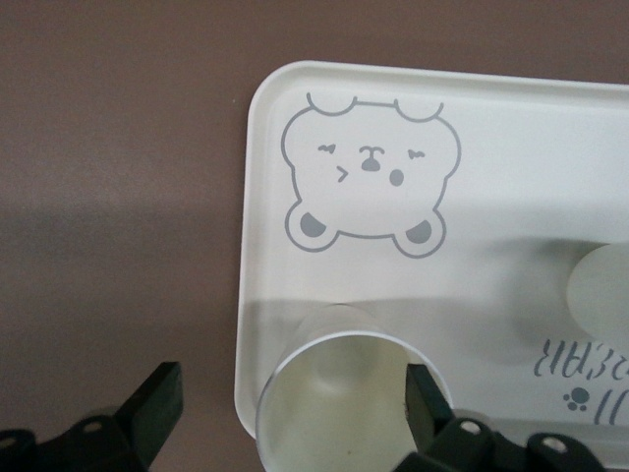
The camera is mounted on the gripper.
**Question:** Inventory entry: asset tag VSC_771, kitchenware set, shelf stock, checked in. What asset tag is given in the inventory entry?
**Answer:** VSC_771

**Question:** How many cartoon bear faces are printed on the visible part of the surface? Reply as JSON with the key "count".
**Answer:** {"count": 1}

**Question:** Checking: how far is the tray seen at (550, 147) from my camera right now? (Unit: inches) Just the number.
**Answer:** 8.7

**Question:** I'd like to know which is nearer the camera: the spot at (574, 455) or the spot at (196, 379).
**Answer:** spot at (574, 455)

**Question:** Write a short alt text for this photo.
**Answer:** A robot gripper reaches toward a pale cup on a white tray printed with a cartoon bear.

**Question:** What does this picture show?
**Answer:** A white tray with a grey bear drawing lies on a brown surface, with a pale open cup, part of another whitish round object, and black gripper fingers in view.

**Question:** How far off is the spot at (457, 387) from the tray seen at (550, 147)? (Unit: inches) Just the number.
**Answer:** 6.0

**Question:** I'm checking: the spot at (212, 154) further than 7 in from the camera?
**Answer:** Yes.

